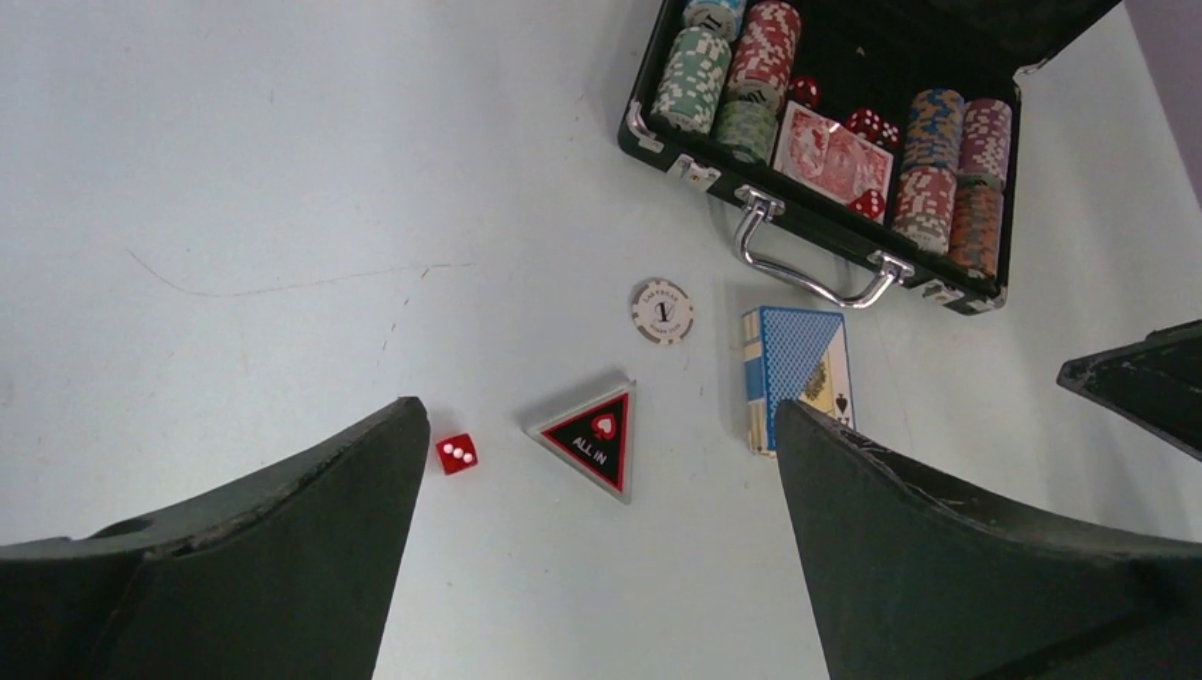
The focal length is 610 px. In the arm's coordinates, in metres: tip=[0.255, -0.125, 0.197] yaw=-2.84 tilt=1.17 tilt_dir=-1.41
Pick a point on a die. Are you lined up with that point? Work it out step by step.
Die: pixel (457, 449)
Going straight down, the gripper lands at: (488, 463)
Error right in the image ≈ -0.018 m
Error up in the image ≈ 0.006 m
Image right, in the arm's axes = (cos(yaw), sin(yaw)) = (cos(-2.84), sin(-2.84)) = (-0.955, -0.297)
Image up, in the arm's axes = (-sin(yaw), cos(yaw)) = (0.297, -0.955)
Move = error right × image right + error up × image up = -0.018 × (-0.955, -0.297) + 0.006 × (0.297, -0.955) = (0.019, 0.000) m
New position = tip + move = (0.255, -0.125) + (0.019, 0.000) = (0.274, -0.125) m
Length of the move = √(0.019² + 0.000²) = 0.019 m
Lined up (within 0.02 m)? 0.019 < 0.02, so yes
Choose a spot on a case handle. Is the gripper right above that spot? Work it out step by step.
Case handle: pixel (766, 206)
Going straight down, the gripper lands at: (488, 463)
Error right in the image ≈ 0.160 m
Error up in the image ≈ 0.160 m
Image right, in the arm's axes = (cos(yaw), sin(yaw)) = (cos(-2.84), sin(-2.84)) = (-0.955, -0.297)
Image up, in the arm's axes = (-sin(yaw), cos(yaw)) = (0.297, -0.955)
Move = error right × image right + error up × image up = 0.160 × (-0.955, -0.297) + 0.160 × (0.297, -0.955) = (-0.105, -0.200) m
New position = tip + move = (0.255, -0.125) + (-0.105, -0.200) = (0.150, -0.325) m
Length of the move = √((-0.105)² + (-0.200)²) = 0.226 m
Lined up (within 0.02 m)? 0.226 ≥ 0.02, so no
